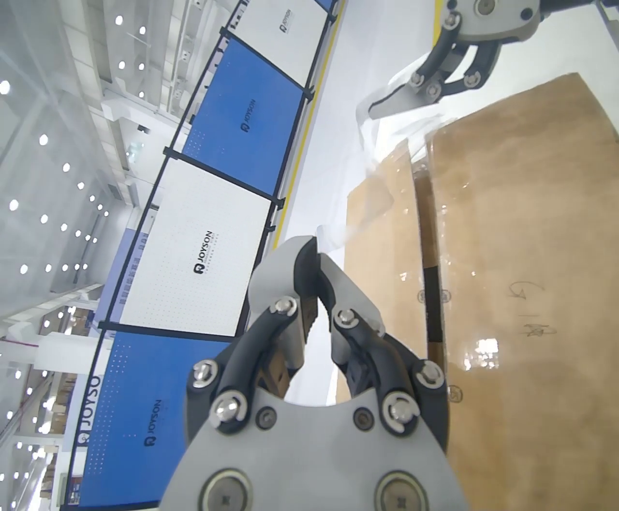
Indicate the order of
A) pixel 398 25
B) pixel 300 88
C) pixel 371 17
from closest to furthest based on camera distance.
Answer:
pixel 398 25 < pixel 371 17 < pixel 300 88

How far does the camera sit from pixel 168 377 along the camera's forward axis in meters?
1.833

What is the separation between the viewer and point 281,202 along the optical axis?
8.316 feet

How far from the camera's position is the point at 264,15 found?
7.943 ft

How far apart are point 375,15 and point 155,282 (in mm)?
3269

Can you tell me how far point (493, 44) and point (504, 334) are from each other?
6.86 inches

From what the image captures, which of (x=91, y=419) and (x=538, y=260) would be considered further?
(x=91, y=419)

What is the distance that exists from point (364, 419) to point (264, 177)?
260.7cm

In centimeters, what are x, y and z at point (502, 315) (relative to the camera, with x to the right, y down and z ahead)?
(11.7, 3.8, 14.0)

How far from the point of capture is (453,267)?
6.74 inches

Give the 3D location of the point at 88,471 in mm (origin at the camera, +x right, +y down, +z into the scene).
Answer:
(-1634, 1547, 1452)

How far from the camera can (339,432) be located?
2.41 inches

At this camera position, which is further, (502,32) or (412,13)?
(412,13)

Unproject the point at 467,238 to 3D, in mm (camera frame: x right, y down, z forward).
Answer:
(113, -12, 170)

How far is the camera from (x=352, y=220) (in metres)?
0.292

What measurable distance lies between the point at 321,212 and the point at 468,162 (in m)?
1.684

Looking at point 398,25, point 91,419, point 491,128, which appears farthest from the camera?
point 398,25

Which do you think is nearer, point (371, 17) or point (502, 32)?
point (502, 32)

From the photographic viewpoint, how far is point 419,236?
7.57 inches

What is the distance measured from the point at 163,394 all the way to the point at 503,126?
2.466 m

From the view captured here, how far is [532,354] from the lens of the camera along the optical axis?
124mm

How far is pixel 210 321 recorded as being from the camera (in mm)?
2105

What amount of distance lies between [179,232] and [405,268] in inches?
86.25
